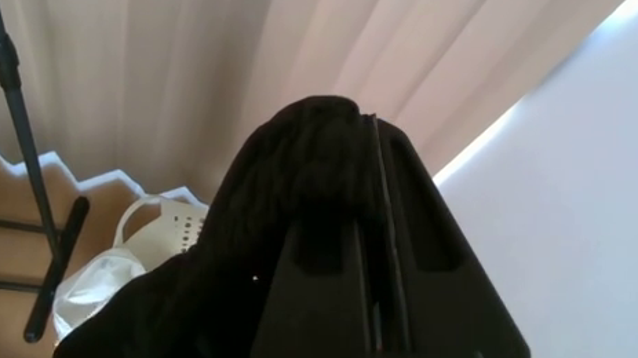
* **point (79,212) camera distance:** 134.6 cm
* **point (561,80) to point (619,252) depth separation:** 20.1 cm
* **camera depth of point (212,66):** 102.4 cm
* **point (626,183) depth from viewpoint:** 75.4 cm
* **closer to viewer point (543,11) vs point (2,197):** Point (543,11)
